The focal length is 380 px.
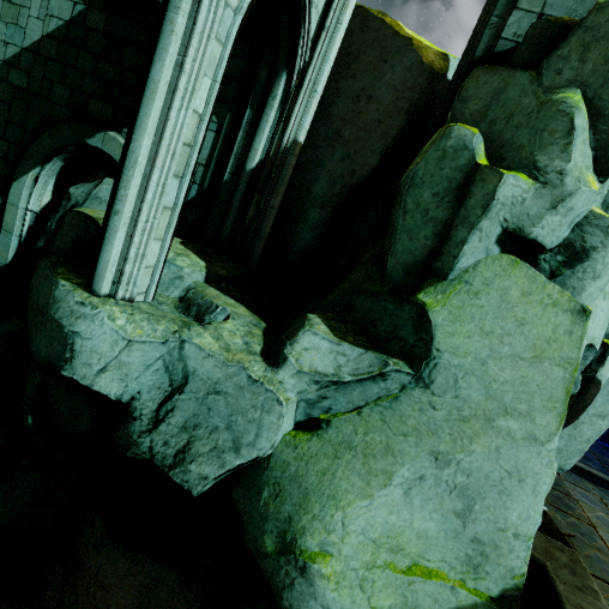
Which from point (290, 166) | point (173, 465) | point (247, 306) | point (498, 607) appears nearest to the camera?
point (498, 607)

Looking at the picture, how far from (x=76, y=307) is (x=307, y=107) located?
5104 millimetres

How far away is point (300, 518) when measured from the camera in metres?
4.21

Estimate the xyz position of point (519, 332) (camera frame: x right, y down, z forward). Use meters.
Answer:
(2.43, 0.32, 4.36)

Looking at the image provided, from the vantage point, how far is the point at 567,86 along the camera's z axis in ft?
14.8

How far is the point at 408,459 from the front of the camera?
4.23 m

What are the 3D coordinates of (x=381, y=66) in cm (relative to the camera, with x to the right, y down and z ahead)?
(150, -462, 747)

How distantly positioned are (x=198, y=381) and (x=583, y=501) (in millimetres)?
9787

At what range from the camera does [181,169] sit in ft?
16.3

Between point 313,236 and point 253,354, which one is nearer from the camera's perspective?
point 253,354

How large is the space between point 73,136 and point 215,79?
5.24m

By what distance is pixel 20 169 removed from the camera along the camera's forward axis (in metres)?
8.69

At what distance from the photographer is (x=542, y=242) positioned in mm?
4520

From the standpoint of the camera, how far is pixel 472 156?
469 centimetres

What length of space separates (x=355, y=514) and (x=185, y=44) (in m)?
5.48

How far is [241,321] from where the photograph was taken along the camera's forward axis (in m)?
5.50

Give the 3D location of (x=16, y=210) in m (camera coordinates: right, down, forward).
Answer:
(-6.70, -2.18, 8.87)

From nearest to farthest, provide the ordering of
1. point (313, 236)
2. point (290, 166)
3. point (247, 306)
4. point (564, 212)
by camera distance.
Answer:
1. point (564, 212)
2. point (247, 306)
3. point (290, 166)
4. point (313, 236)

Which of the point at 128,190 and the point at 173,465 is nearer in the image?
the point at 128,190

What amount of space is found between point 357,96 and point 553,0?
3201 millimetres

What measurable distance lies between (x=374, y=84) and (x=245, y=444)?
689 centimetres

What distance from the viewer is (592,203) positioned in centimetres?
449

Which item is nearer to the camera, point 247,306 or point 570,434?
point 247,306
